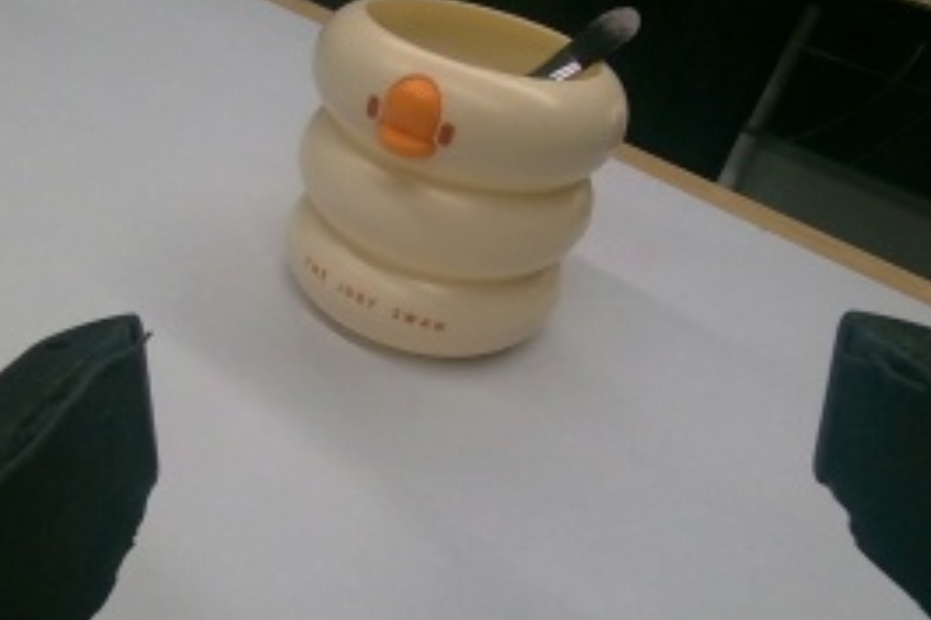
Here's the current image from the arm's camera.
width of the cup at (456, 148)?
A gripper closing on the cup at (456, 148) needs an opening of about 9.5 centimetres.
Given the makeup brush and the cup at (456, 148), return the one farther from the camera.
Between the makeup brush and the cup at (456, 148), the greater distance from the camera belongs to the makeup brush.
